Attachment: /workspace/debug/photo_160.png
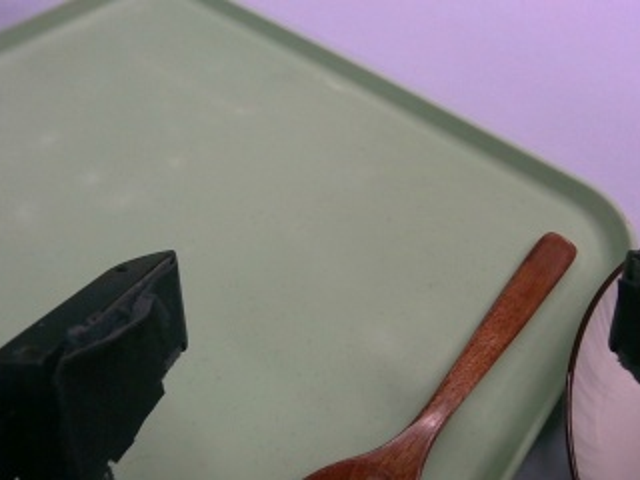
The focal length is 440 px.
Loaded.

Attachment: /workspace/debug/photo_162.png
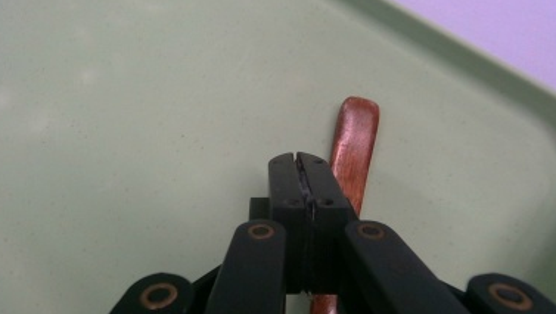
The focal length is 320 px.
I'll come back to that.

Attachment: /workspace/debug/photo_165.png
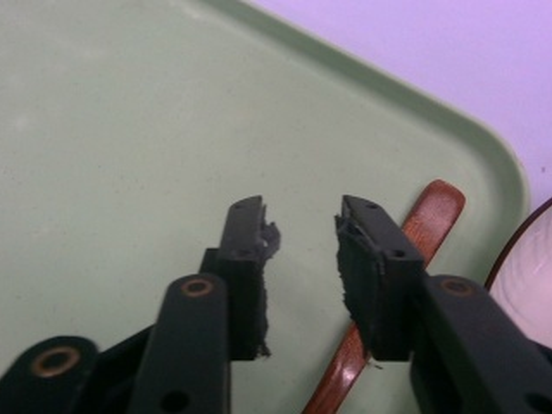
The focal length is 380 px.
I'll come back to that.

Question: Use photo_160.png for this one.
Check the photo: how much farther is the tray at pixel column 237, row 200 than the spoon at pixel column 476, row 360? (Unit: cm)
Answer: 6.1 centimeters.

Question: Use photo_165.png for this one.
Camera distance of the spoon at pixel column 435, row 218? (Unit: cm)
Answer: 14.7 centimeters.

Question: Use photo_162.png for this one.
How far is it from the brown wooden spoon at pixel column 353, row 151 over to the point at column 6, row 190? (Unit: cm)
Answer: 15.0 centimeters.

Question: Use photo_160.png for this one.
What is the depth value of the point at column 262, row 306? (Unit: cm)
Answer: 18.2 centimeters.

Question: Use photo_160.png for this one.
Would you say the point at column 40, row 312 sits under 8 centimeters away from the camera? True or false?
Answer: False.

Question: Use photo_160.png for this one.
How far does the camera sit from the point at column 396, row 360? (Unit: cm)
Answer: 16.4 centimeters.

